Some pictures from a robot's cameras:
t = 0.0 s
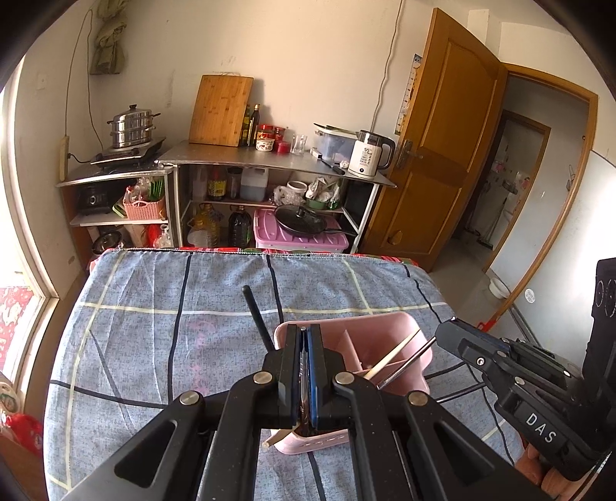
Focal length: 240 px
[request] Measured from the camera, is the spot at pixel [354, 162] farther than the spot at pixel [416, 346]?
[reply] yep
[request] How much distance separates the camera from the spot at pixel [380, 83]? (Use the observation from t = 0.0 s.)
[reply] 1136 mm
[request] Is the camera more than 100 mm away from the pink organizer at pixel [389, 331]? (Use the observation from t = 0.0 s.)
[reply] yep
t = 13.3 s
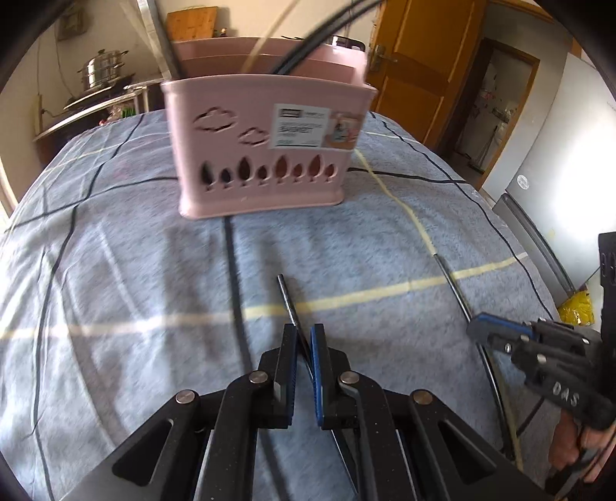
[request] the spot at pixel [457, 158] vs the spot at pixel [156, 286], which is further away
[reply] the spot at pixel [457, 158]
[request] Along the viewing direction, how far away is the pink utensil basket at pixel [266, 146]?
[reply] 147 mm
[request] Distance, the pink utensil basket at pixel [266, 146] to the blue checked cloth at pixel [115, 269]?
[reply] 137 mm
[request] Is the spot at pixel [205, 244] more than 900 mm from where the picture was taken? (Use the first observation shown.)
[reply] yep
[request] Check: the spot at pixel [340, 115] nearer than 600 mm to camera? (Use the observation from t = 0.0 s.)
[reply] nope
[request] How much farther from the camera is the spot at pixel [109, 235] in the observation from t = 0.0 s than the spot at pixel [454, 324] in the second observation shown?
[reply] 913 mm
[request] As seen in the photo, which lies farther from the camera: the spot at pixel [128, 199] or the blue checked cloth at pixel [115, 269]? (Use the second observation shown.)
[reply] the spot at pixel [128, 199]
